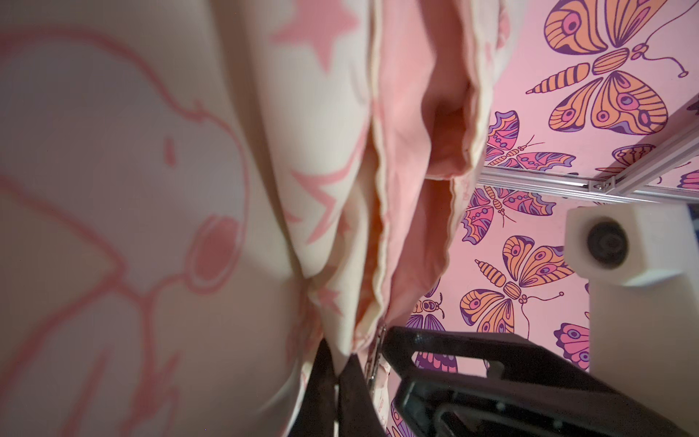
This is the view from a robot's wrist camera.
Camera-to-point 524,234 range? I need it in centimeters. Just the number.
59.1
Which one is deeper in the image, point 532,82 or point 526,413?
point 532,82
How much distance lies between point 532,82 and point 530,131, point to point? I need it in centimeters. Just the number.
12.6
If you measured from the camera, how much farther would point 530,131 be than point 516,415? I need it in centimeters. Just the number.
40.3
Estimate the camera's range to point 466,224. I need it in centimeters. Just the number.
63.5
